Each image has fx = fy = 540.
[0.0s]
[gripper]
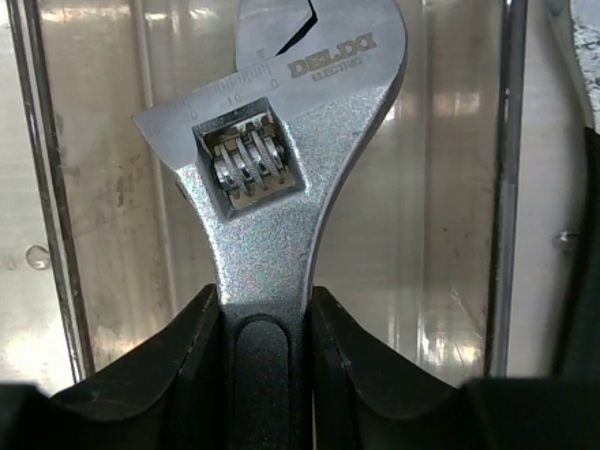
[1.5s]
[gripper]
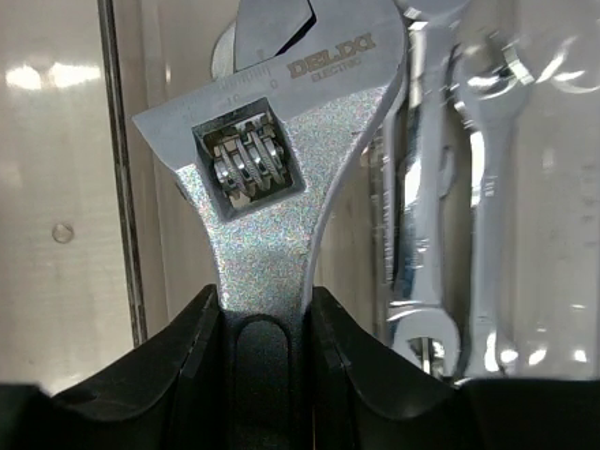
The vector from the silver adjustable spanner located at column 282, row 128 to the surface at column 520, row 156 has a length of 149 millimetres.
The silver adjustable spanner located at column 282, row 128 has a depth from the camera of 118 millimetres.
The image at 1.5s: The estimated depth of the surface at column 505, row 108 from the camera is 224 millimetres.
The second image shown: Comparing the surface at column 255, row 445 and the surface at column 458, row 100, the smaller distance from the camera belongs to the surface at column 255, row 445.
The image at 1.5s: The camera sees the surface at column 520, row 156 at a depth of 231 millimetres.
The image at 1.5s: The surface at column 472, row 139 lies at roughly 224 millimetres from the camera.
